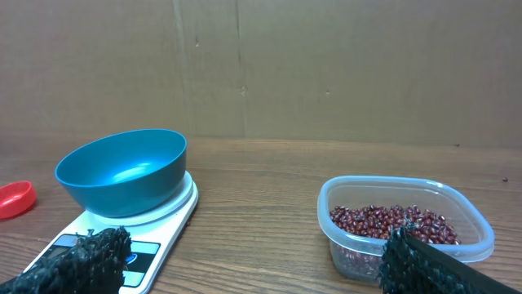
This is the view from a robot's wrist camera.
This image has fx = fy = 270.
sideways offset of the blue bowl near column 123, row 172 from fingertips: 222 millimeters left.
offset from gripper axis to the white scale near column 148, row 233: 142 millimeters left; 169 millimeters down.
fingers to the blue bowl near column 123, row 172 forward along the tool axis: 299 millimeters.
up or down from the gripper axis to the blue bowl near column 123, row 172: Down.
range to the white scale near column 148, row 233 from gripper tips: 288 millimeters.
